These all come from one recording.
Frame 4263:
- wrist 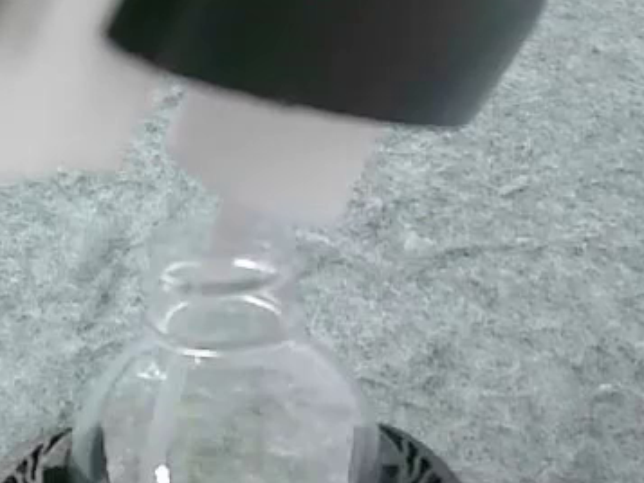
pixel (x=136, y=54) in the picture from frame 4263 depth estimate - 0.061 m.
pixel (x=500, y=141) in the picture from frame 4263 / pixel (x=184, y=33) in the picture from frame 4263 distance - 0.262 m.
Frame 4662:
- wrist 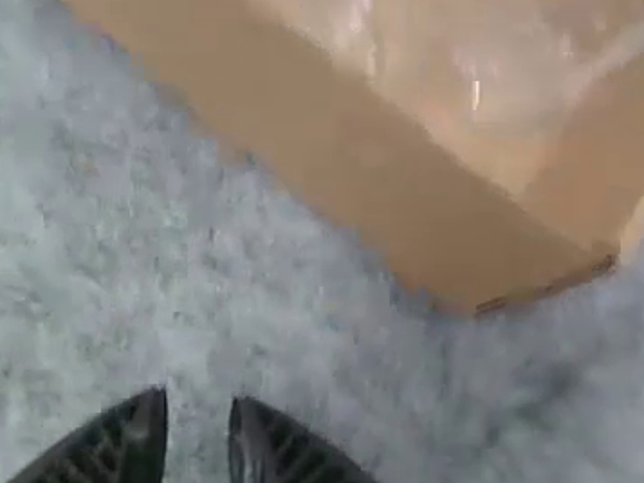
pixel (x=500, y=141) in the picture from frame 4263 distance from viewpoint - 0.310 m.
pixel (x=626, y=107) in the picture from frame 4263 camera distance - 0.330 m.
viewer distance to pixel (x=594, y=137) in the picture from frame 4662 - 0.199 m.
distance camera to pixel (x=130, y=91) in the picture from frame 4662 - 0.187 m.
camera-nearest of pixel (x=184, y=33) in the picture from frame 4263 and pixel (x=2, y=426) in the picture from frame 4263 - Pixel (x=184, y=33) in the picture from frame 4263.
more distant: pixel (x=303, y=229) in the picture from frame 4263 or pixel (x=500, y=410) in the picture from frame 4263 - Pixel (x=303, y=229) in the picture from frame 4263.
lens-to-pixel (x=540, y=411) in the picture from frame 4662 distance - 0.190 m.
